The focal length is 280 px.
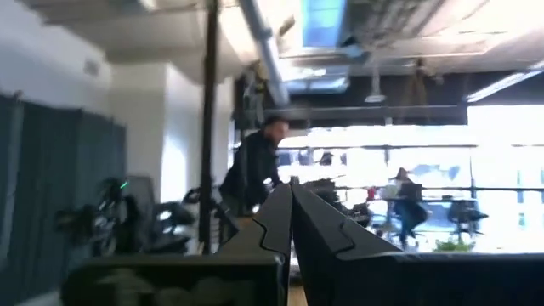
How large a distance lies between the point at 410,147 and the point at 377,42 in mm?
2118

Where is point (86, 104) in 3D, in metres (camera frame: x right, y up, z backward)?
(-2.236, 0.576, -3.322)

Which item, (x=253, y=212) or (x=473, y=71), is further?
(x=473, y=71)

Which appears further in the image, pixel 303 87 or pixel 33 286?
pixel 303 87

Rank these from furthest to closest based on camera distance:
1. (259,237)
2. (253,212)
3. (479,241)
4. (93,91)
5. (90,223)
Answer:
1. (479,241)
2. (93,91)
3. (253,212)
4. (90,223)
5. (259,237)

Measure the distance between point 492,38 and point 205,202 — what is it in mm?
4075

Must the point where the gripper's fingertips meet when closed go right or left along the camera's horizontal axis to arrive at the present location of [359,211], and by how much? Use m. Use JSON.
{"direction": "right", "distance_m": 0.197}

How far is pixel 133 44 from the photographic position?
3586mm

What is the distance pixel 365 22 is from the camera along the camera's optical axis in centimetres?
277.5

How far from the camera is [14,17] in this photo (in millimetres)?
2522

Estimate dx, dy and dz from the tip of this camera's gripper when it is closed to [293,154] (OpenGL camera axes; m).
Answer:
(0.380, -0.025, -4.687)

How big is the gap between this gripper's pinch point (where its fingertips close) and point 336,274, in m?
0.05

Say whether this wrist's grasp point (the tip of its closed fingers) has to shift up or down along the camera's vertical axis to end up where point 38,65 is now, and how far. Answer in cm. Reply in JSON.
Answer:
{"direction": "up", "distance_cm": 87.4}

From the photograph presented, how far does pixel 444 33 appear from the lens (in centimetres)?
306.0

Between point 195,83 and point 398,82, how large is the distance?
3411mm

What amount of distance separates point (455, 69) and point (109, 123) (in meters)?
5.00

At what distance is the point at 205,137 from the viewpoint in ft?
2.74

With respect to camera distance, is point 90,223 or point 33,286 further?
point 33,286

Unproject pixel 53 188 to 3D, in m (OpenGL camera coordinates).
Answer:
(-1.996, -0.336, -2.519)

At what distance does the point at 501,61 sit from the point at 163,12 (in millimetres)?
4596

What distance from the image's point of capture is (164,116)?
378.4cm

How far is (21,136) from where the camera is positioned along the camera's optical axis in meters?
2.25

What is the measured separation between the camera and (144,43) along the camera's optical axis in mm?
3577

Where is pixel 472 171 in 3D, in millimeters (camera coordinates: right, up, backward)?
(3200, -311, -4362)

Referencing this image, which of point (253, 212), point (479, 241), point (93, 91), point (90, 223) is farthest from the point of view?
point (479, 241)

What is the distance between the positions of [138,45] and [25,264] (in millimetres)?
2710

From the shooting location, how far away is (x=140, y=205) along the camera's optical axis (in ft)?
2.81
